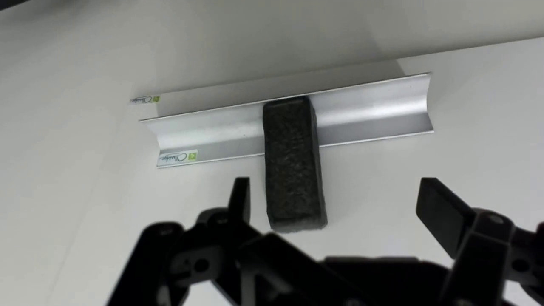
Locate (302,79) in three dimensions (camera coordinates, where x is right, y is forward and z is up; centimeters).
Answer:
(3.6, 39.7, 9.6)

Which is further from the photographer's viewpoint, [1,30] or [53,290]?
[1,30]

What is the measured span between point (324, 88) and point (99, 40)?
0.420m

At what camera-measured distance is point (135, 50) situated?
1.705 feet

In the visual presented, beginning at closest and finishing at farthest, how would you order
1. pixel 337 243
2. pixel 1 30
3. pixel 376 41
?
pixel 337 243 < pixel 376 41 < pixel 1 30

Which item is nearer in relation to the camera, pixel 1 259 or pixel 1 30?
pixel 1 259

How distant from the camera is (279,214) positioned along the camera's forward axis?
0.891 ft

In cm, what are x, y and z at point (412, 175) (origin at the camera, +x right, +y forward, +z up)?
(13.3, 30.2, -2.0)

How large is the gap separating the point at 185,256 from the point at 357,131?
26.5cm

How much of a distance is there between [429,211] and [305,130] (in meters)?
0.161

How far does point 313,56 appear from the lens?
438 mm

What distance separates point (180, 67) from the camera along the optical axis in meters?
0.482

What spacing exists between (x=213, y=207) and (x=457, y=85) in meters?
0.298

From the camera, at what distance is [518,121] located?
307 millimetres

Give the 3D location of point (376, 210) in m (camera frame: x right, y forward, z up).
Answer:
(0.096, 0.293, -0.052)

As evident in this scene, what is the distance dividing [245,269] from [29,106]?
0.593 m

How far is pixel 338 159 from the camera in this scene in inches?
12.90

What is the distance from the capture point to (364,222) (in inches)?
11.43

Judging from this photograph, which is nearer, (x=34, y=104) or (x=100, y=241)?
(x=100, y=241)

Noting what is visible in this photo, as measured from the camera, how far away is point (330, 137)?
1.115 feet

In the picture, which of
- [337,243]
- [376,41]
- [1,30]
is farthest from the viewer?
[1,30]

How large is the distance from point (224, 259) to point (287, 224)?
16.1cm

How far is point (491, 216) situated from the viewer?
11.6 centimetres
